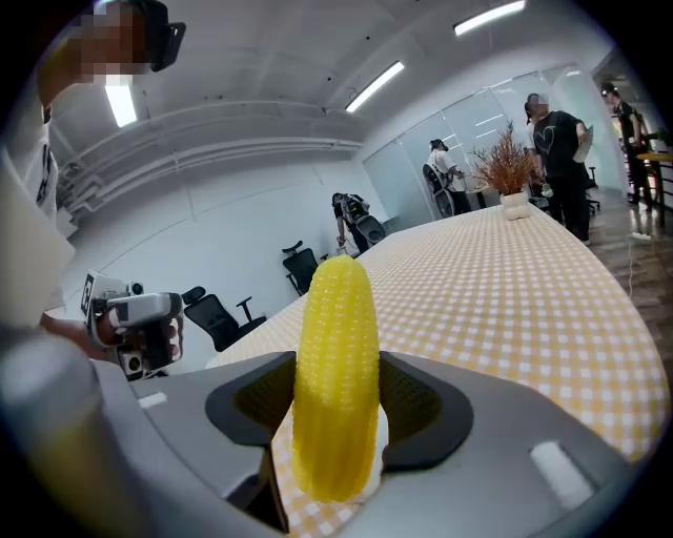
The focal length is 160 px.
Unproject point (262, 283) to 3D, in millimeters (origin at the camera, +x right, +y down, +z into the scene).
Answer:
(-1100, 185, 2244)

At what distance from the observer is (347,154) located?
11.892ft

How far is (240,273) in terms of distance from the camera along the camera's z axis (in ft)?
6.807

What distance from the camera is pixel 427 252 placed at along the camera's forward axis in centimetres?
46.2

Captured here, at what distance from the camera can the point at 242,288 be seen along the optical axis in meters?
2.074

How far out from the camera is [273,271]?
7.755 feet

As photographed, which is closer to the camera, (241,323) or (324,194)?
(241,323)

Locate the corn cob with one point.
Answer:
(337, 369)

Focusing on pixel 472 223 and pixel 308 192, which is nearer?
pixel 472 223

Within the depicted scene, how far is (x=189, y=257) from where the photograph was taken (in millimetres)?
1686

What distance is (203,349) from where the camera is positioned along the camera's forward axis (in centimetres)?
162.6

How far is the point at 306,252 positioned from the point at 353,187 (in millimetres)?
2220

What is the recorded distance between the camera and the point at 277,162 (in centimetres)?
252.8

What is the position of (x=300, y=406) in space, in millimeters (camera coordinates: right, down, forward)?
(-21, 79, 75)

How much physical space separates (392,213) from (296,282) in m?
2.952

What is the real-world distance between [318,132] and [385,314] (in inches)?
163.06

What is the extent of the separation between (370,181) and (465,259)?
13.656 ft

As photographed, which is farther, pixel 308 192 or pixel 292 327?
pixel 308 192
